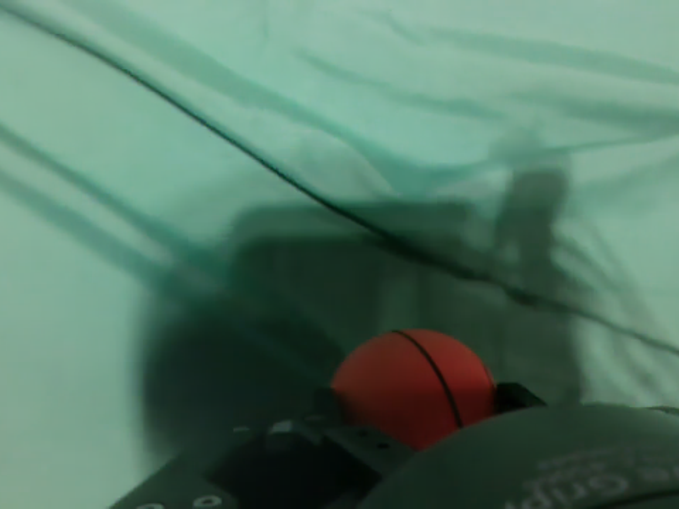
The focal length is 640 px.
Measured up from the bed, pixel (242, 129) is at 0.016 metres.
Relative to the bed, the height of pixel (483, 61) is 0.000 metres.
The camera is 0.264 metres above the bed.
